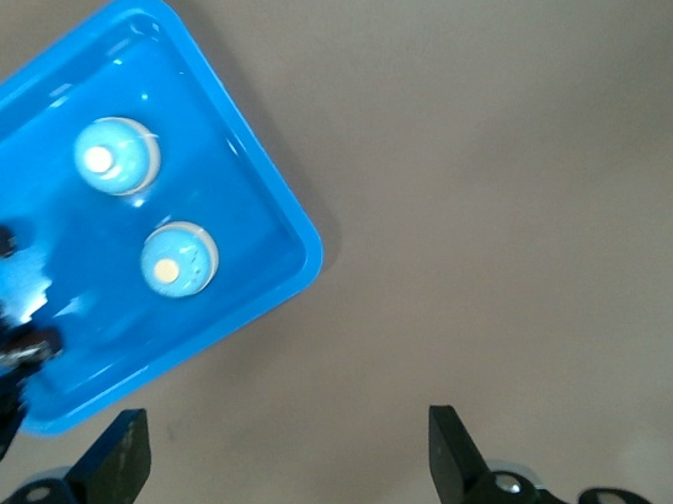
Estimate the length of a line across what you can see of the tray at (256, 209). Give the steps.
True size ~ 26.8 cm
Edges: (5, 80), (185, 359)
Size in the image = sqrt((185 - 5)**2 + (359 - 80)**2) = 332 px
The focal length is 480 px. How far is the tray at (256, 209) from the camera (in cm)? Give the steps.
Depth = focal length * true size / size in the image = 480 * 26.8 / 332 = 38.7 cm
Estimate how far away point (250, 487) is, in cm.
48.4
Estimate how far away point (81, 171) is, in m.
0.38
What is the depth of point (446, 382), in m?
0.45
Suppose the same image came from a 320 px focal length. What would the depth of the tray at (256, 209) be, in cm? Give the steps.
Depth = focal length * true size / size in the image = 320 * 26.8 / 332 = 25.8 cm
